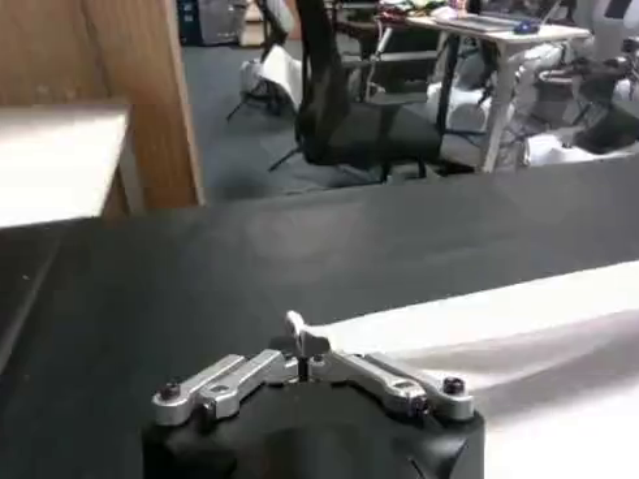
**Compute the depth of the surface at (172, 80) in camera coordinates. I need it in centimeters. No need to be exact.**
88 centimeters.

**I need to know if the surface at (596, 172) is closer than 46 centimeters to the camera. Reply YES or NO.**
NO.

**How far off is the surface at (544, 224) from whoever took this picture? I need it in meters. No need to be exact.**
0.52 meters.

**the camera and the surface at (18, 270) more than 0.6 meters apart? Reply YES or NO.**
NO.

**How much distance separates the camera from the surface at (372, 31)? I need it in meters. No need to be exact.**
2.12 meters.

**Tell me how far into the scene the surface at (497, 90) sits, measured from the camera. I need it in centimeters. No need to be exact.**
183 centimeters.

